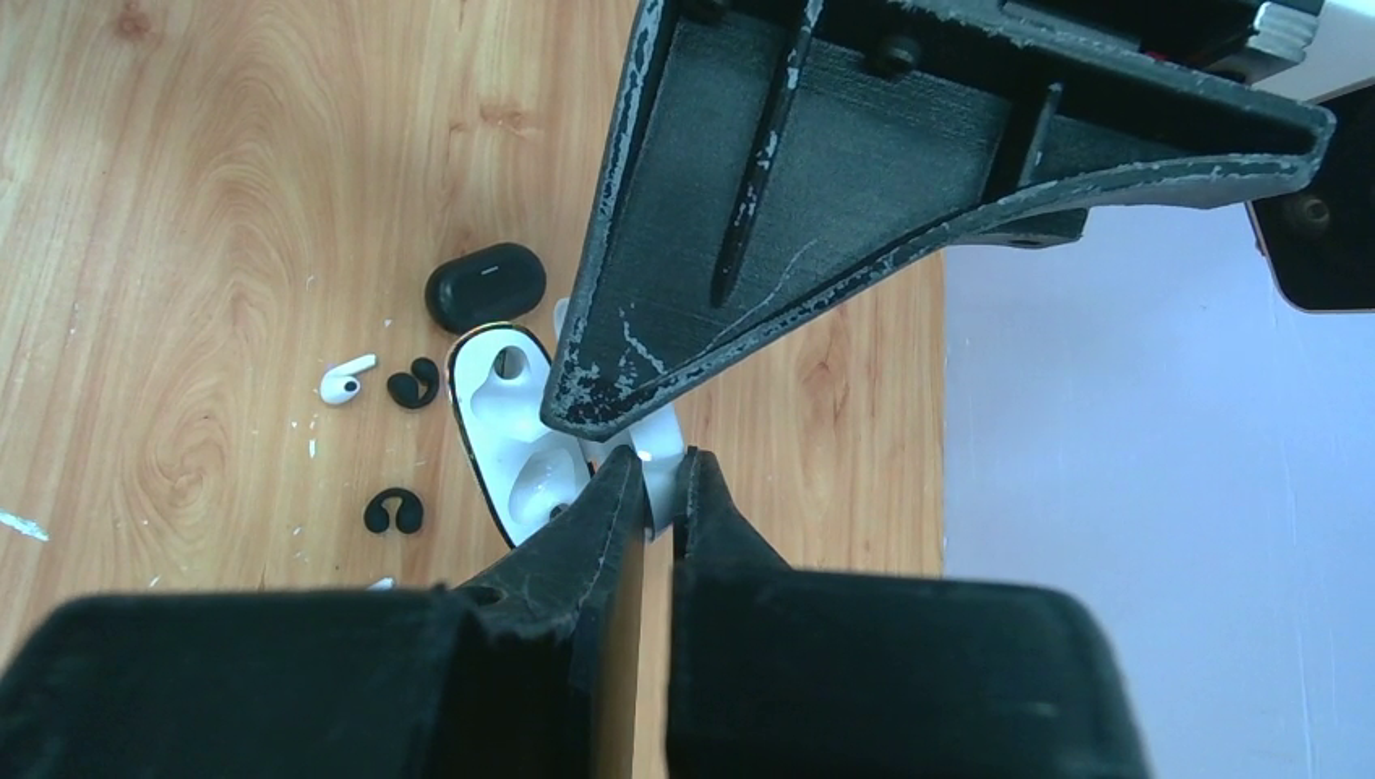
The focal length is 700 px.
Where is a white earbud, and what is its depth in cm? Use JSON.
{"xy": [341, 385], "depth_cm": 32.8}
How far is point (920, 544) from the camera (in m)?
0.58
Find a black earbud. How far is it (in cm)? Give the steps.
Position in the image: (412, 510)
Endpoints: (365, 510), (422, 510)
Size in the image = 422 − 365 = 57 px
True size ≈ 2.6 cm
Distance = focal length × true size / size in the image = 700 × 2.6 / 57 = 31.9 cm
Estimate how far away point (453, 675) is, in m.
0.04
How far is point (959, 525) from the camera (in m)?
0.59
